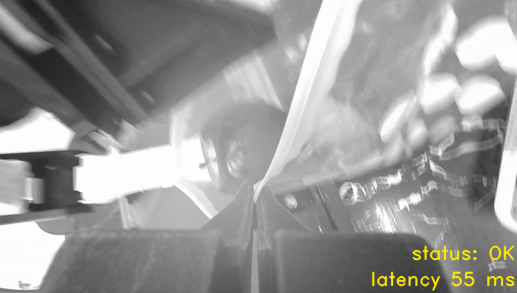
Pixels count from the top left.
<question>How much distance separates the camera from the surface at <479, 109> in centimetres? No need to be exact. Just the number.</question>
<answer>31</answer>
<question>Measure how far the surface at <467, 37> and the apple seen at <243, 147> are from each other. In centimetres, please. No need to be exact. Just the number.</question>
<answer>33</answer>
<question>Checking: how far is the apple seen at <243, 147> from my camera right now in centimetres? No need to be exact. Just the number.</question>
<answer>18</answer>
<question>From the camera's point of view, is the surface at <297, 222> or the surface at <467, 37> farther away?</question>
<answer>surface at <467, 37></answer>
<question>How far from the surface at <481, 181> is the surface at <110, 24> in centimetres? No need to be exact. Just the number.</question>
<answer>38</answer>
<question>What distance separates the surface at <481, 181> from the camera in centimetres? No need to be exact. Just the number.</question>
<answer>30</answer>
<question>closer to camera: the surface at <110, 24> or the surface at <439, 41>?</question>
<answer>surface at <110, 24></answer>
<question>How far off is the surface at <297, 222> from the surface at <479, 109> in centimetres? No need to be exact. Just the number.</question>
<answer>34</answer>
